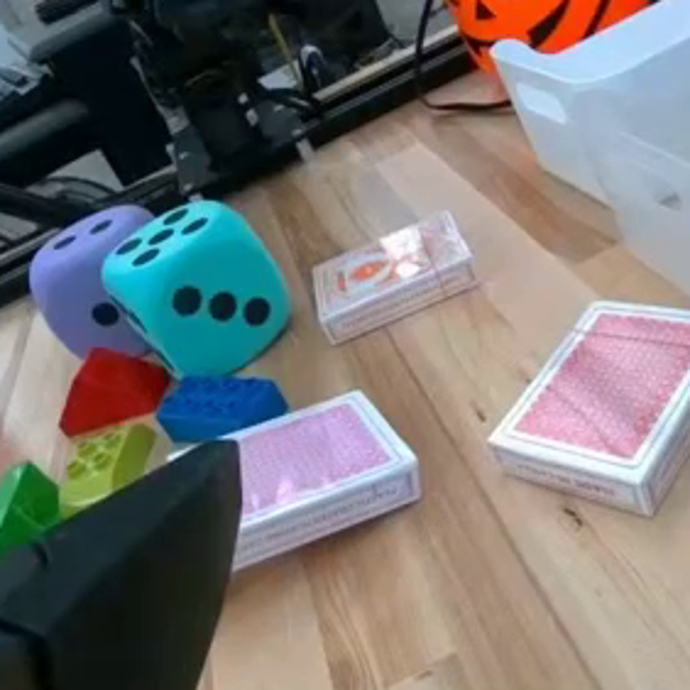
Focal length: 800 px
Q: If crop_x is updated from the purple die at (86, 321)'s center x to the teal die at (194, 285)'s center x, does the crop move toward the right or left?
[A] right [B] left
A: A
Q: Coming at the purple die at (86, 321) from the same side as the teal die at (194, 285): is that the right or left in the camera image?
[A] right [B] left
A: A
